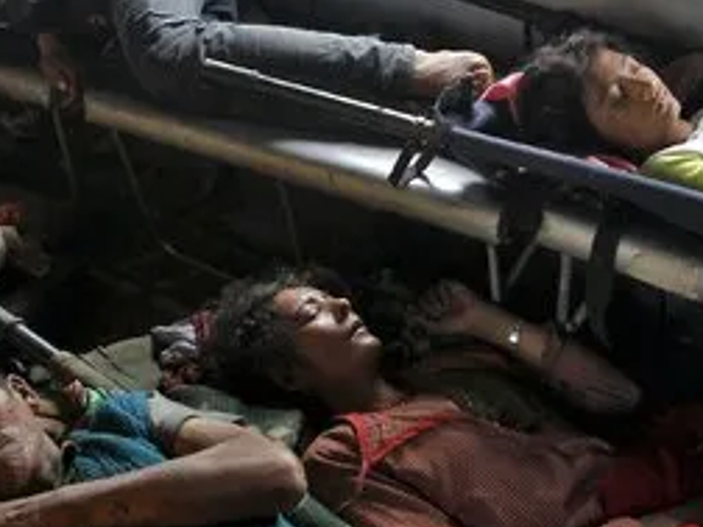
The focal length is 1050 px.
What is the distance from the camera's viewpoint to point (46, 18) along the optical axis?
12.3 ft

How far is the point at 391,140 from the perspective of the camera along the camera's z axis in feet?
9.97

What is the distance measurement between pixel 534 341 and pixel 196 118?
1.26m

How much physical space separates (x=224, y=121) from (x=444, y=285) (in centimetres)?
86

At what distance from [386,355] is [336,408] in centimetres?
33

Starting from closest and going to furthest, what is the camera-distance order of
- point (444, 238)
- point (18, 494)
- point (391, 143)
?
point (18, 494) < point (391, 143) < point (444, 238)

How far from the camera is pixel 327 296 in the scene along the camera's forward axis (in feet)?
9.58

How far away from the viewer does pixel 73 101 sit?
363 cm

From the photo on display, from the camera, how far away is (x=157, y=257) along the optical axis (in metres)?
4.35

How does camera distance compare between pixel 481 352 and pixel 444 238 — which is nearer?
pixel 481 352

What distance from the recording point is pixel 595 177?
8.06 feet

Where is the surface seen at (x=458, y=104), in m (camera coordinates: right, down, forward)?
(0.29, -0.43, 2.83)

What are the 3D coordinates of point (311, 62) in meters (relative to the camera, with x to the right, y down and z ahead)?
(-0.13, -0.62, 3.19)

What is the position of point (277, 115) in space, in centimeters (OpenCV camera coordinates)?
(-23, -46, 323)

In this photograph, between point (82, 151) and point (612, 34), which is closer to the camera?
point (612, 34)

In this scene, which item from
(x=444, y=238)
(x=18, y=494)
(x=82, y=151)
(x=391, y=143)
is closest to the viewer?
(x=18, y=494)

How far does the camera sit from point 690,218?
2359 millimetres

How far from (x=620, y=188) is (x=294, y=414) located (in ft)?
3.39

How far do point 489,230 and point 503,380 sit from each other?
0.47 m

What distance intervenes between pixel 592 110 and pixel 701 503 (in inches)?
39.3

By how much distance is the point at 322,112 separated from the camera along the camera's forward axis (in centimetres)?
301

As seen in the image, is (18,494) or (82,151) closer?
(18,494)

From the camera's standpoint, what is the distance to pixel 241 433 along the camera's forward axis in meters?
2.51
